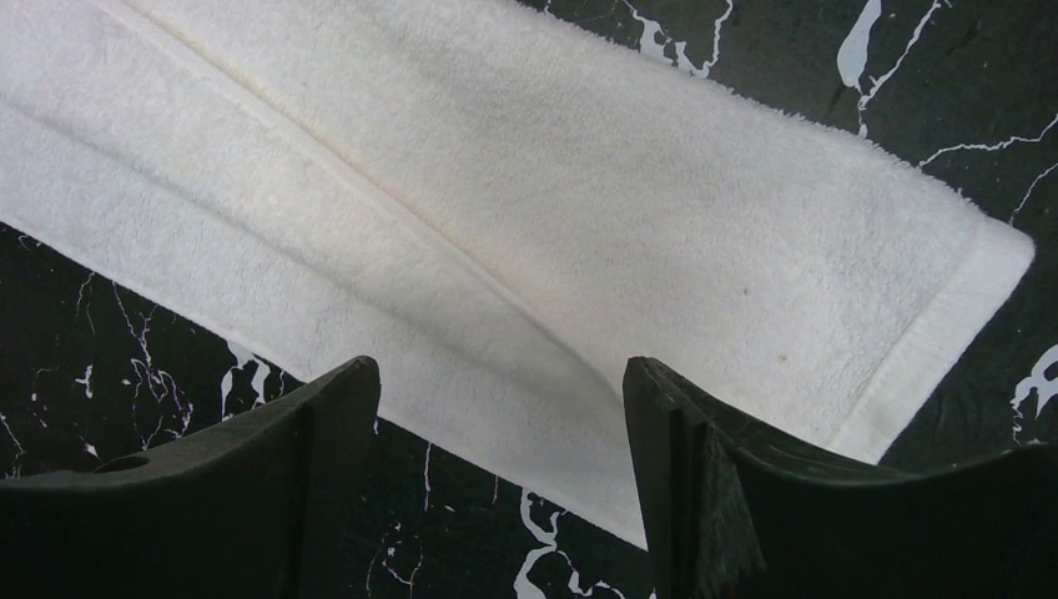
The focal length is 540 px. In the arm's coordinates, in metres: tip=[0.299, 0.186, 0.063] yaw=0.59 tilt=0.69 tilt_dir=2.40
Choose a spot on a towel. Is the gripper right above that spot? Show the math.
Towel: at (413, 181)
Spot straight below the gripper: (530, 323)
Gap right in the image ~ -0.041 m
Gap up in the image ~ 0.052 m
Image right, in the arm's axes = (cos(yaw), sin(yaw)) = (cos(0.59), sin(0.59)) = (0.831, 0.556)
Image up, in the arm's axes = (-sin(yaw), cos(yaw)) = (-0.556, 0.831)
Move = gap right * image right + gap up * image up = -0.041 * (0.831, 0.556) + 0.052 * (-0.556, 0.831) = (-0.063, 0.020) m
New position = tip + move = (0.299, 0.186) + (-0.063, 0.020) = (0.236, 0.206) m
Length of the move = sqrt((-0.063)**2 + 0.020**2) = 0.066 m
Lined up (within 0.02 m)? 0.066 >= 0.02, so no
